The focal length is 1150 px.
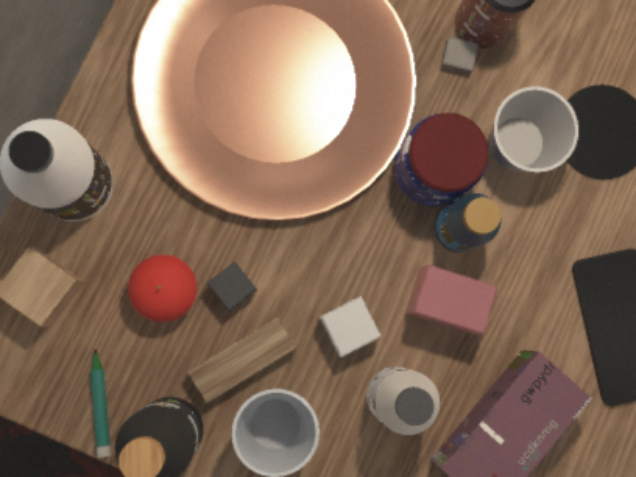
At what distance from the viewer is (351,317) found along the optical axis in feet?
3.356

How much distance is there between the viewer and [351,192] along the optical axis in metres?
1.051

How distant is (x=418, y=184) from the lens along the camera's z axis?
3.236 ft

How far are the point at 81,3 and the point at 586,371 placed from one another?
1.077 meters

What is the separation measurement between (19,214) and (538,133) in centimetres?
48.2

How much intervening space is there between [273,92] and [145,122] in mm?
119

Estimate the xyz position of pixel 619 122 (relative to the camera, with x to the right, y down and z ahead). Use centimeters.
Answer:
(28.9, -11.2, 108.3)

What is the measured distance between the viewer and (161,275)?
1006mm

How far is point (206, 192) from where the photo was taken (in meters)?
1.047

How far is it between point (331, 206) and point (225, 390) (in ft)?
0.621

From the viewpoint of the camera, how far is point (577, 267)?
3.500 feet

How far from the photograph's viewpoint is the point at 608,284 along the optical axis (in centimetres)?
106.7

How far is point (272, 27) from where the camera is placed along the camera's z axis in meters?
1.076

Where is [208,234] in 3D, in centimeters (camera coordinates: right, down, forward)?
(-10.0, -0.4, 106.3)
